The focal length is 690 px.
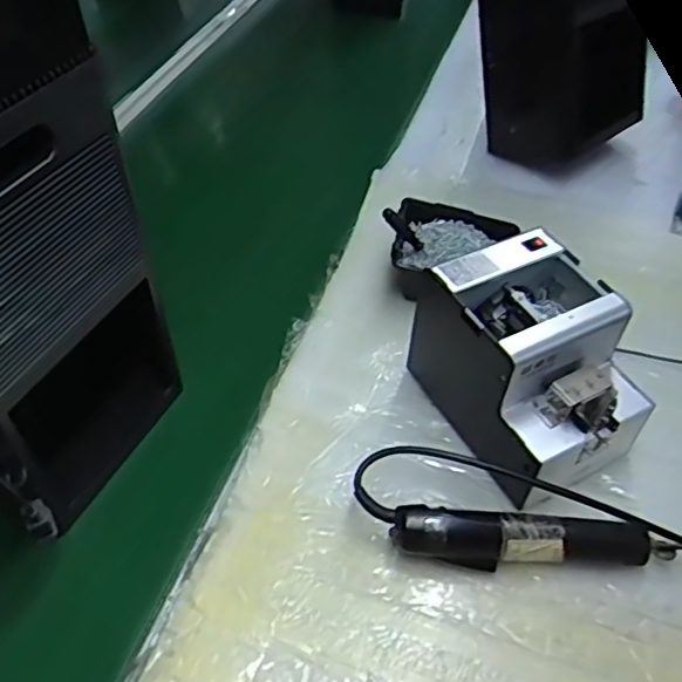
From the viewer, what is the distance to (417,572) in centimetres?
55.9

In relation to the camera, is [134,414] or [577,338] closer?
[577,338]

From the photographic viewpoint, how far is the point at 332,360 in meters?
0.71

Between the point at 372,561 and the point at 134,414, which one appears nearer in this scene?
the point at 372,561

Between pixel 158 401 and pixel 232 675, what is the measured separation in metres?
0.26

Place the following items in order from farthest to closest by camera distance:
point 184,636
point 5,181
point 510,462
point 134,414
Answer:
point 134,414 → point 510,462 → point 184,636 → point 5,181

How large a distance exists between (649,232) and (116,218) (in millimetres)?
650

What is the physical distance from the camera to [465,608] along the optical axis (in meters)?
0.54

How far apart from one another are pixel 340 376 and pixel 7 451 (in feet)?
1.03

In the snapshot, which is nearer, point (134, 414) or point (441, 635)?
point (441, 635)

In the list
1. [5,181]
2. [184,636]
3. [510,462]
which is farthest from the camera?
[510,462]

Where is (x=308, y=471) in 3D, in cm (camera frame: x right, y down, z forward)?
(-2.9, 11.6, 61.8)

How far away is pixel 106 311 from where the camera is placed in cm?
55.8

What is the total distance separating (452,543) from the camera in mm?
543

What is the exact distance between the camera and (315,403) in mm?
658

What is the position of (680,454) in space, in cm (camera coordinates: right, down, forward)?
(31.0, 10.3, 63.5)

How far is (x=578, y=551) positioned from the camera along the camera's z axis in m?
0.55

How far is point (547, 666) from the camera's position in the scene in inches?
20.13

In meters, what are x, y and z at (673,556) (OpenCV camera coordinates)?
(0.266, 0.172, 0.555)

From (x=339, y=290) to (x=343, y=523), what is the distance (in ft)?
0.92

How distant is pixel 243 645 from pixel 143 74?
1.51 m

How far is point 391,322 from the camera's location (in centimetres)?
75.0

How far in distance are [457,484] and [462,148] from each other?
553 mm
